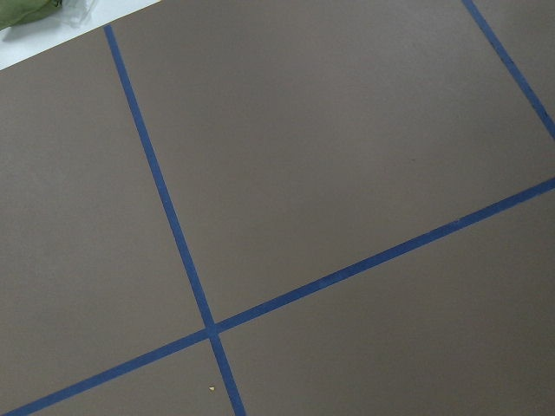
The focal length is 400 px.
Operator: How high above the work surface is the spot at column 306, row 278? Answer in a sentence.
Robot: Measured up from the work surface, the spot at column 306, row 278 is at 0.0 centimetres.
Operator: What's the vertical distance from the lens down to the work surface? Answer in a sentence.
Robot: The lens's height over the work surface is 40.8 centimetres.
